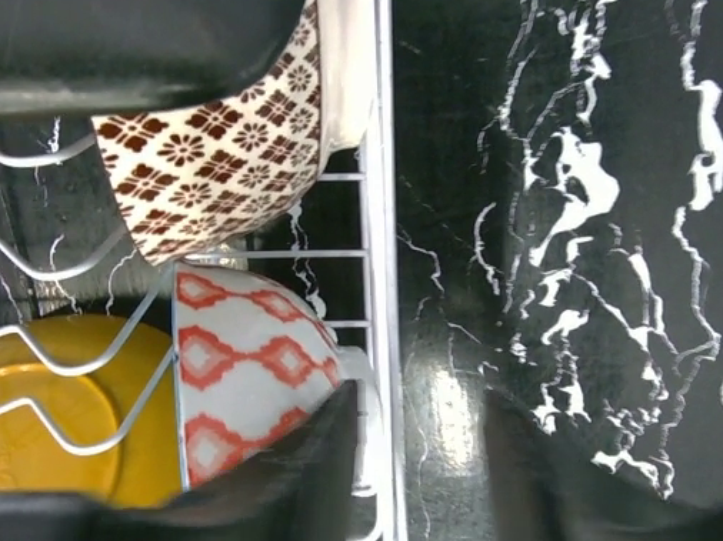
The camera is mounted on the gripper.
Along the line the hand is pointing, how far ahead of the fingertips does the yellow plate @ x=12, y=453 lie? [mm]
7 millimetres
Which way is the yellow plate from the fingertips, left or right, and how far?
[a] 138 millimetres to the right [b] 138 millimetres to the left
[b]
